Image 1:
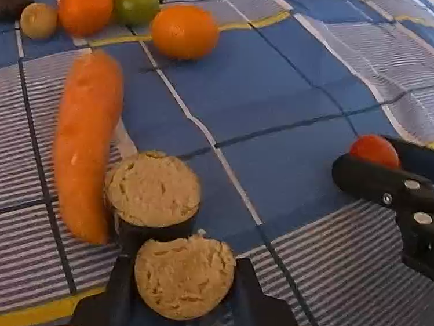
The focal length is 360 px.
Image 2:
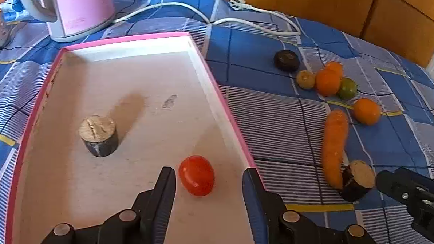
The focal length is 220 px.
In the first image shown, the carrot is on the left.
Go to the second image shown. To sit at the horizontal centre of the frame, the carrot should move left.
